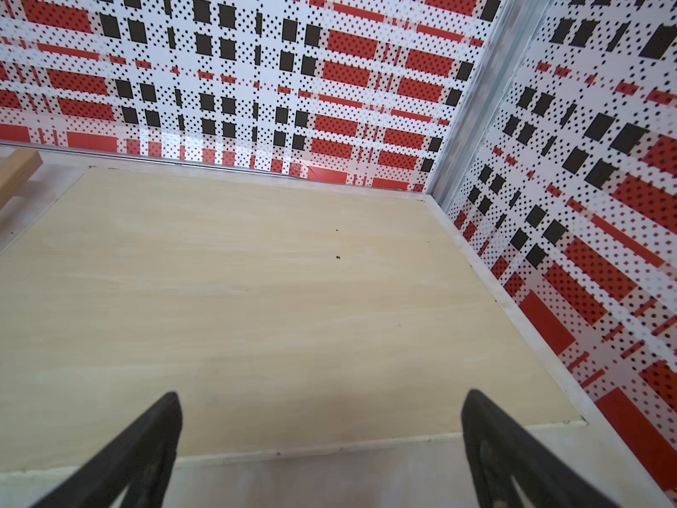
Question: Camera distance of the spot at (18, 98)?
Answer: 0.351 m.

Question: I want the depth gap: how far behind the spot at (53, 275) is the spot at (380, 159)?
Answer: 0.279 m.

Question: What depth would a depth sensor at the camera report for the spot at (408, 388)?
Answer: 0.221 m.

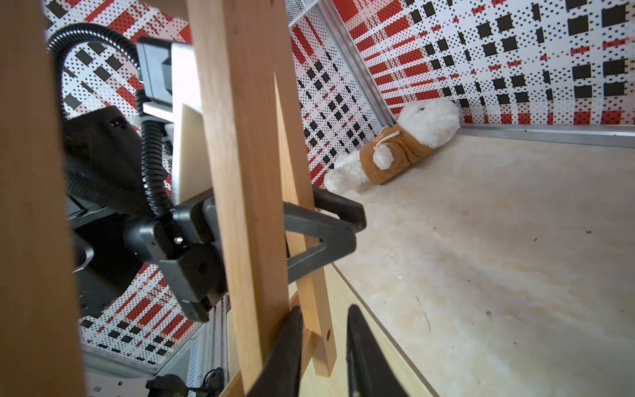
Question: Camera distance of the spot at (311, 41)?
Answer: 0.589 m.

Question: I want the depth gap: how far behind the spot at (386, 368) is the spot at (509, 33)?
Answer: 0.291 m.

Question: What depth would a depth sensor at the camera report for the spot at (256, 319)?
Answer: 0.071 m.

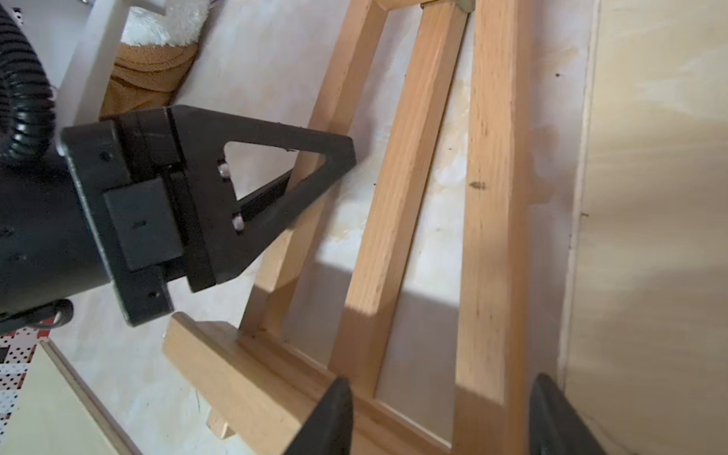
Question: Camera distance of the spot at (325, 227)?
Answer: 0.227 m.

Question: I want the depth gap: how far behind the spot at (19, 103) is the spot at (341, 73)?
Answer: 0.057 m.

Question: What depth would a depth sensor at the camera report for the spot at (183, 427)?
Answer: 0.284 m.

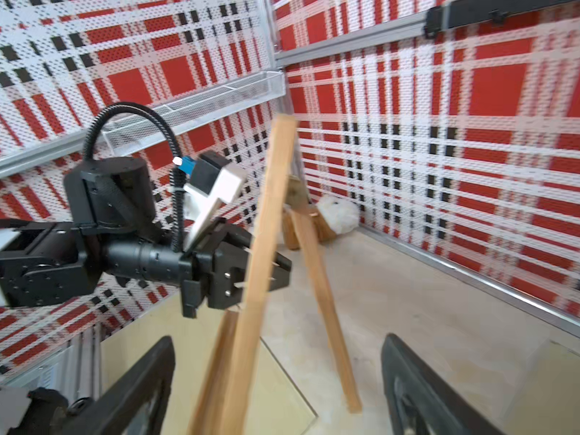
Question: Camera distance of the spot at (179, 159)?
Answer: 0.222 m.

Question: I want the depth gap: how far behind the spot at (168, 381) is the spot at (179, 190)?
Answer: 0.135 m.

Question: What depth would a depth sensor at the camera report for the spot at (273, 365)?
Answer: 0.464 m.

